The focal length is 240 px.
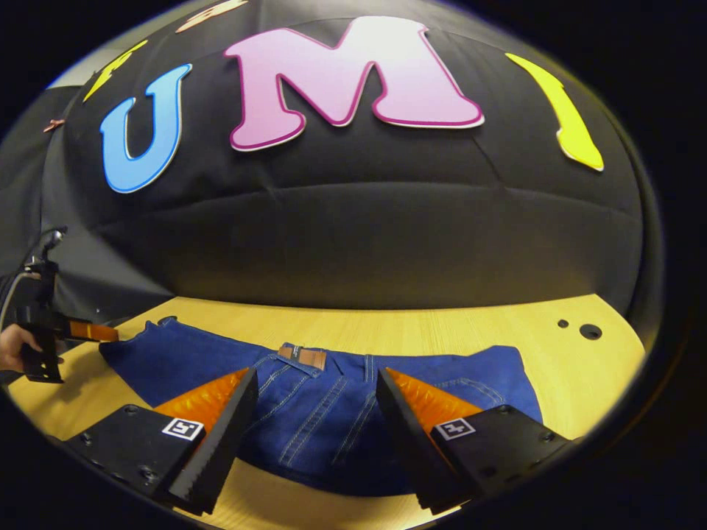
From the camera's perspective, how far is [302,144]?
0.295 metres

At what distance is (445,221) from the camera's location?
324mm

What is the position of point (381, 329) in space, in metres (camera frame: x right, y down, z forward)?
(0.049, 0.119, 0.375)

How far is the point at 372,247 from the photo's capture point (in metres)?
0.367

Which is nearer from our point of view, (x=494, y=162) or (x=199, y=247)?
(x=494, y=162)

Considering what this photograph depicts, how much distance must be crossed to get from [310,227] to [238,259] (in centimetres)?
17.2

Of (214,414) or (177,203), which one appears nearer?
(214,414)

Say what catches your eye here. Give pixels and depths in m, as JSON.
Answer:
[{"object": "jeans", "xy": [311, 426], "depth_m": 0.172}]

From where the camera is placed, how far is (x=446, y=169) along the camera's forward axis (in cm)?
28.6

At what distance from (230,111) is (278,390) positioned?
0.467m

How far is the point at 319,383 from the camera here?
0.232 metres

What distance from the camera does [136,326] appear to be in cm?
35.4

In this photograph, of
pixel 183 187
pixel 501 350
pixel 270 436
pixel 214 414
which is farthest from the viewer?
pixel 183 187

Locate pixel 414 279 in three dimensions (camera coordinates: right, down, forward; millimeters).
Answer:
(103, 27, 386)

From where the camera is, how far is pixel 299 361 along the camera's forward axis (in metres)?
0.268

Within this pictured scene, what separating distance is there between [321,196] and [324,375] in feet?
0.905

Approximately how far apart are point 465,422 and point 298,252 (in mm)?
366

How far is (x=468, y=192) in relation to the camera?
0.969 ft
